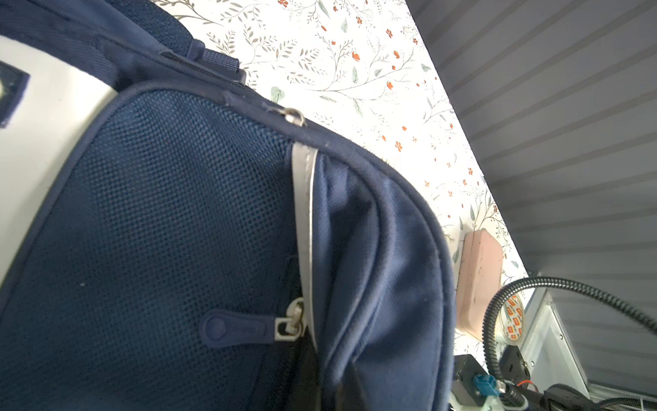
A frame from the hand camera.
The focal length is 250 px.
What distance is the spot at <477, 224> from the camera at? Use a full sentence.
The range from the camera to the spot at <477, 224> is 489 mm.
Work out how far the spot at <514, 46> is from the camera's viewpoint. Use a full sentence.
The camera depth at the spot at <514, 46> is 481 mm.
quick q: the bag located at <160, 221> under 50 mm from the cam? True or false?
false
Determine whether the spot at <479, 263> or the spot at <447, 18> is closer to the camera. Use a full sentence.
Looking at the spot at <479, 263> and the spot at <447, 18>, what sits nearer the lens is the spot at <479, 263>.
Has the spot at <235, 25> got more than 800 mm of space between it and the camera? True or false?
false
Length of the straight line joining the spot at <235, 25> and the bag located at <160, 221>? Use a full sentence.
From the spot at <235, 25> to the bag located at <160, 221> it is 290 mm.
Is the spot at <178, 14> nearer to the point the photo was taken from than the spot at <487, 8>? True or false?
true
